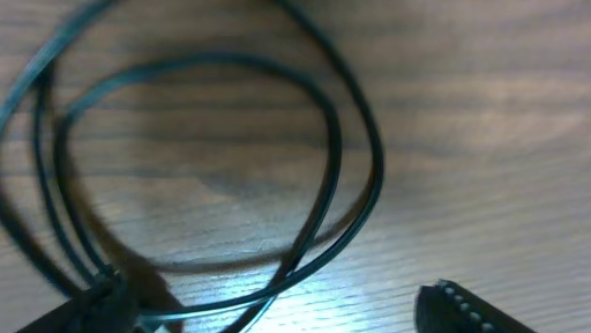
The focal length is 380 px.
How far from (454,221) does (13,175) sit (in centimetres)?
17.9

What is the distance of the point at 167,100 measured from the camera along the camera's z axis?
0.478 ft

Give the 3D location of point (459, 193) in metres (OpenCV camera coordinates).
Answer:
(0.069, 0.012, 0.161)

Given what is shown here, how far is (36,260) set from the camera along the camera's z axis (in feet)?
0.47

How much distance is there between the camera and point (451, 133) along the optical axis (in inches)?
6.28

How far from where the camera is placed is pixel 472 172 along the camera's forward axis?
0.16 metres

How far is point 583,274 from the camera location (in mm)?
169

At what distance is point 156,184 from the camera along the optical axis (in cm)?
14.6

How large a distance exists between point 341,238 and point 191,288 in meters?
0.06

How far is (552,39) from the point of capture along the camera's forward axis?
163mm

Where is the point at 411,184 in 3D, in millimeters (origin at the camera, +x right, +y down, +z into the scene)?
(48, 8, 158)

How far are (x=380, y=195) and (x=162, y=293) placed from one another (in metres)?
0.10

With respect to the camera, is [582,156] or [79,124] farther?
[582,156]

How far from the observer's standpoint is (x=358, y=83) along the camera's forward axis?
15.4 centimetres

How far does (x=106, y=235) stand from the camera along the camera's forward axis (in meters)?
0.14

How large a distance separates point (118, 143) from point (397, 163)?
0.370 feet

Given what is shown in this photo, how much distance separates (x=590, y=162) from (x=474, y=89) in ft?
0.20

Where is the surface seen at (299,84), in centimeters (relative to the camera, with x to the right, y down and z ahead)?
(0.1, -3.3, 15.1)

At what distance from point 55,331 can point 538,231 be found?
0.18 m
